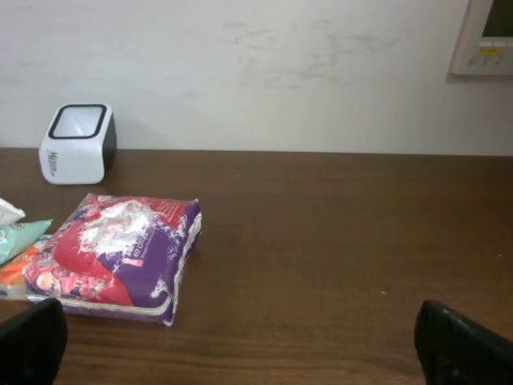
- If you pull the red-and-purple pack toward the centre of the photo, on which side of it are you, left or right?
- Right.
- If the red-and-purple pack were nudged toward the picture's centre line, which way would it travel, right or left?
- Right.
